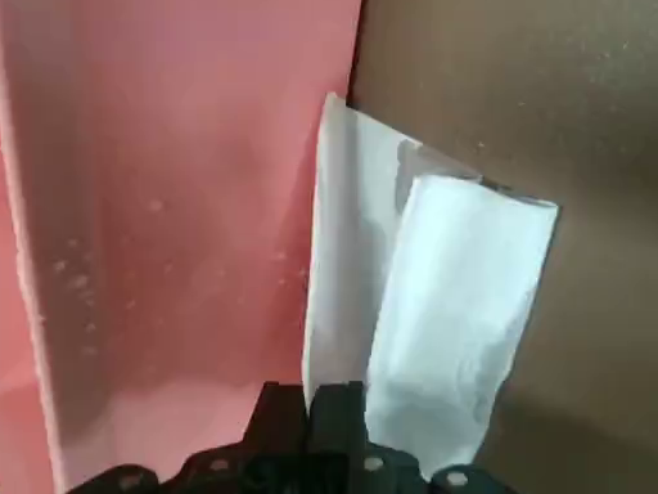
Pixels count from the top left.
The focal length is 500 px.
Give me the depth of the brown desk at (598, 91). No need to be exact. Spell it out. One hundred ten millimetres
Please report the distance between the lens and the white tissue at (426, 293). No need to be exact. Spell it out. One hundred forty-nine millimetres
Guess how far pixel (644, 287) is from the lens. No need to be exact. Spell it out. One hundred eleven millimetres
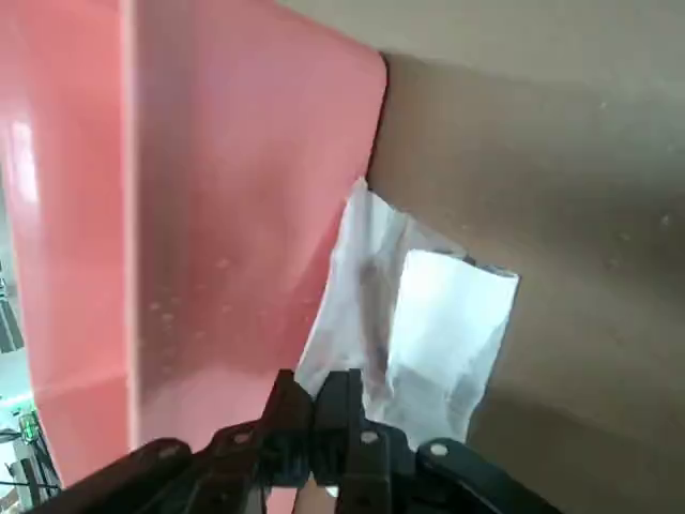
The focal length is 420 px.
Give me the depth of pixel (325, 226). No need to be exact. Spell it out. One hundred sixty-two millimetres
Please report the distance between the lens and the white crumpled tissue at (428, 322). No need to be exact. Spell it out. One hundred sixty-four millimetres
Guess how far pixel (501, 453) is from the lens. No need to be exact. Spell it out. One hundred fifty-five millimetres
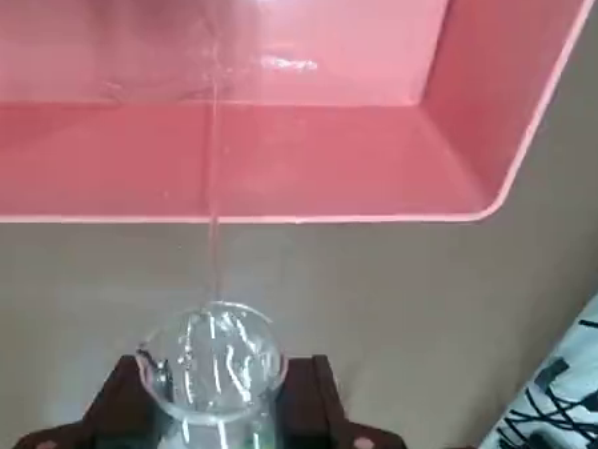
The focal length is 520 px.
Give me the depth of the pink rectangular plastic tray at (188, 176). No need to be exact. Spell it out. Two hundred sixty-seven millimetres
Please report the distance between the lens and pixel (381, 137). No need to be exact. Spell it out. Three hundred nine millimetres
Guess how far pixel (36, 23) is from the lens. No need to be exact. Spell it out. Two hundred sixty-nine millimetres
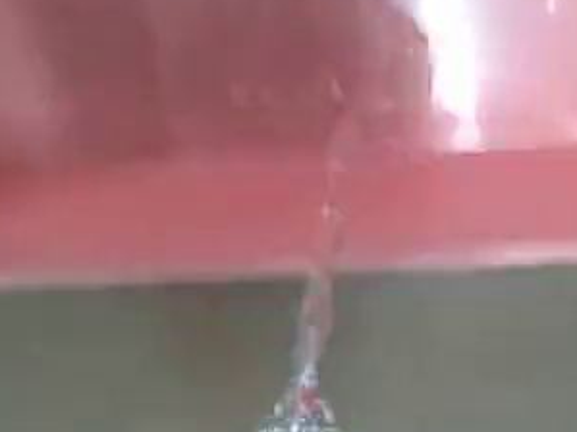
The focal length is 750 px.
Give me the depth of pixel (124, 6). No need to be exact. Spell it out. Three hundred twelve millimetres
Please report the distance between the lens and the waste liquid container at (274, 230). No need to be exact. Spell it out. Two hundred fifty-five millimetres
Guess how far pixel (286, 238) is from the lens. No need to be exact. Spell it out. Two hundred forty-seven millimetres
